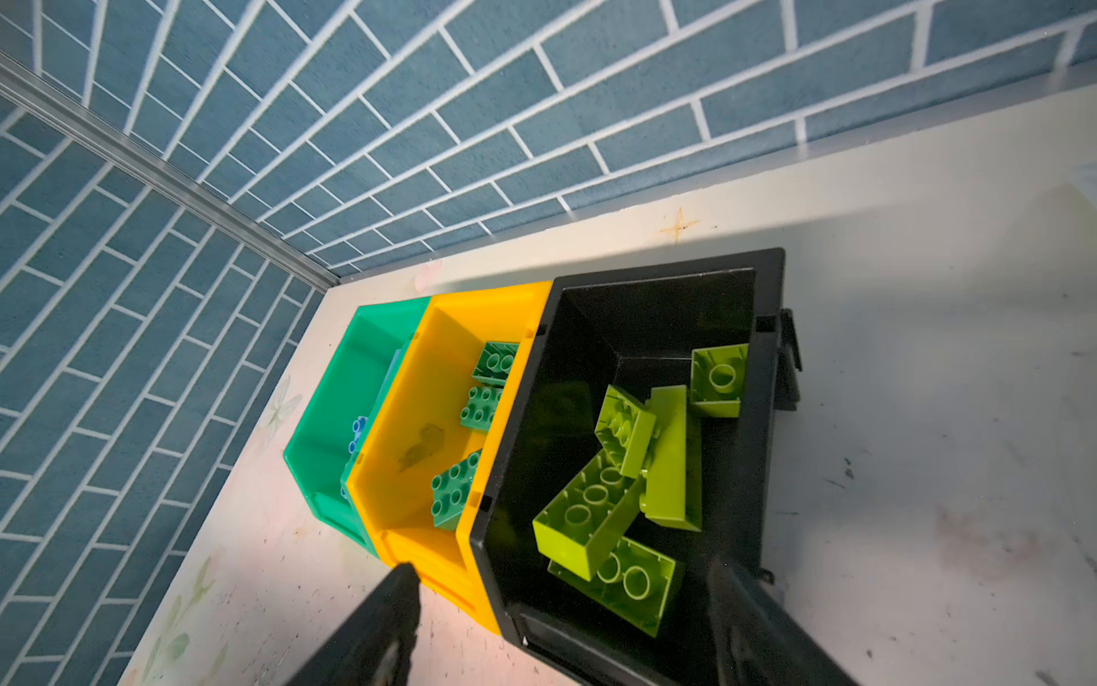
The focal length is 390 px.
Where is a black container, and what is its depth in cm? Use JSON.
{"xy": [623, 327], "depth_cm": 24.0}
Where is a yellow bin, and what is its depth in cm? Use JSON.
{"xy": [420, 441], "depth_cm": 28.8}
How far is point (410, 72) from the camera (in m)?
0.332
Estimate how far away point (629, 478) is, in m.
0.205
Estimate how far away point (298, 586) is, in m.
0.375
